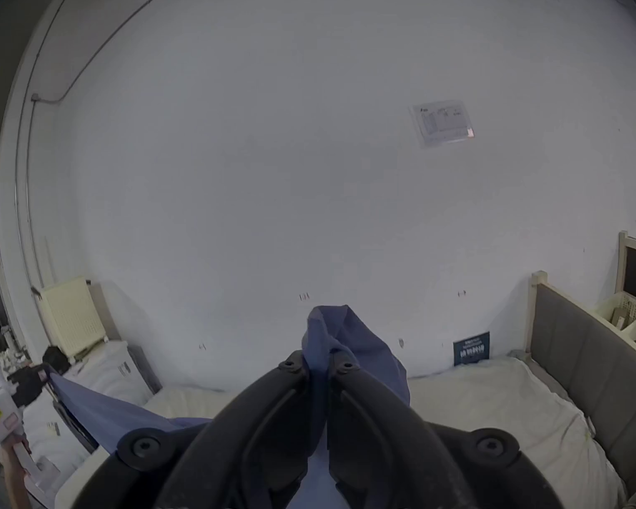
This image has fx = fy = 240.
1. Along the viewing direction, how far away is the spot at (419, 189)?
29.9 inches
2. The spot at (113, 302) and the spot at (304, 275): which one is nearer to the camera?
the spot at (304, 275)
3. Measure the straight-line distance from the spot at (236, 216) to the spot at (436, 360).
40.8 inches
